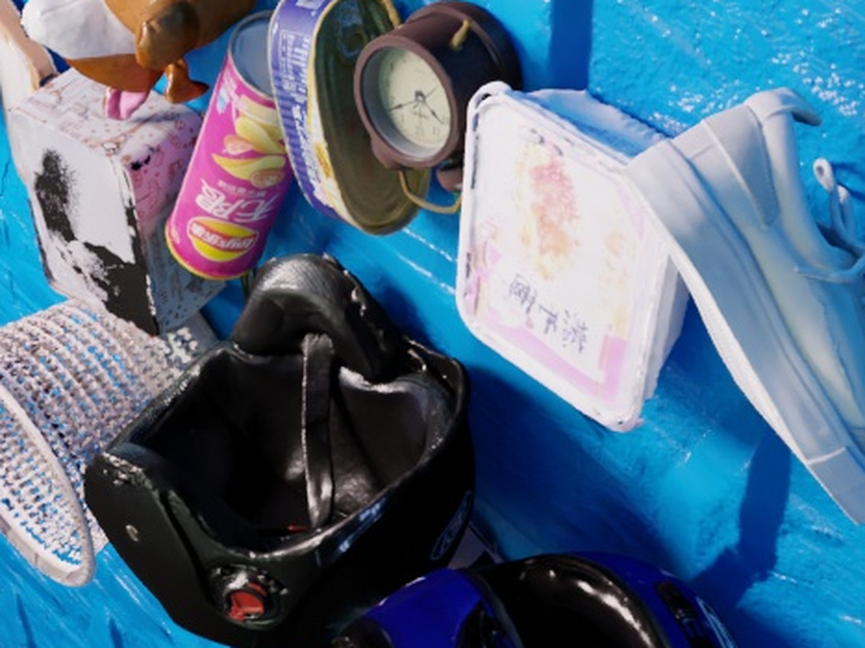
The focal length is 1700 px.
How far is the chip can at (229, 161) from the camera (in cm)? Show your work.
Opposite edges: (268, 14), (183, 267)
Physical size across the view ≈ 17.3 cm
Size in the image = √((268 − 183)² + (267 − 14)²) = 267 px
Depth = focal length × physical size ÷ size in the image = 1700 × 17.3 ÷ 267 = 110.1 cm
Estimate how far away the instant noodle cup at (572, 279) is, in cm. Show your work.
Opposite edges: (583, 92), (583, 413)
Physical size across the view ≈ 17.0 cm
Size in the image = 413 − 92 = 321 px
Depth = focal length × physical size ÷ size in the image = 1700 × 17.0 ÷ 321 = 90.0 cm
